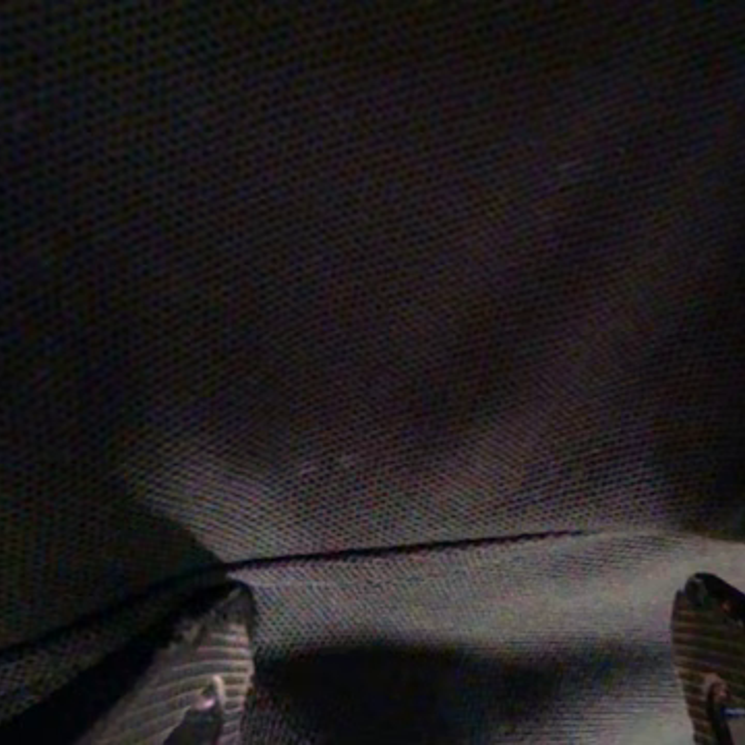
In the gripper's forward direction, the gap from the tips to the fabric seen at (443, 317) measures 0.008 metres.
